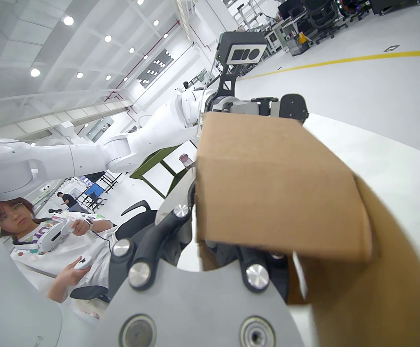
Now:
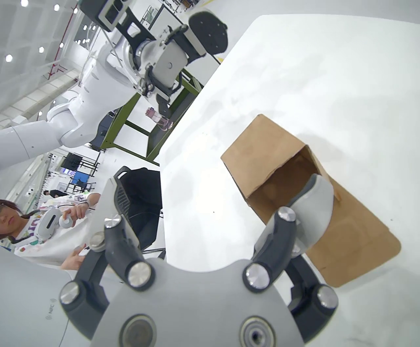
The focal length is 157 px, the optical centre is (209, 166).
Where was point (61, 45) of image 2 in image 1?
[125, 79]
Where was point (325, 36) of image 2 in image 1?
[374, 155]
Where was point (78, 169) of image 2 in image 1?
[97, 182]
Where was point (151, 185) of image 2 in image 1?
hidden
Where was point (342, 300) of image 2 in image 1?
out of view
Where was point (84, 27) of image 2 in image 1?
[148, 71]
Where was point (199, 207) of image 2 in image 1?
hidden
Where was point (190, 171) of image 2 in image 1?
hidden
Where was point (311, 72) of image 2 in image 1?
hidden
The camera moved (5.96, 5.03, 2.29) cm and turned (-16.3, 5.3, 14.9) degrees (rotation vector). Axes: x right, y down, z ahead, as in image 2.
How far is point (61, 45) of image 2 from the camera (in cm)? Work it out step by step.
Match in image 1: (125, 79)
Lens distortion: too large to triangulate
Depth by eye ~ 443.2 cm
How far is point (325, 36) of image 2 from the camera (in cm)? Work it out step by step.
Match in image 1: (374, 155)
Lens distortion: too large to triangulate
Depth by eye ~ 25.4 cm
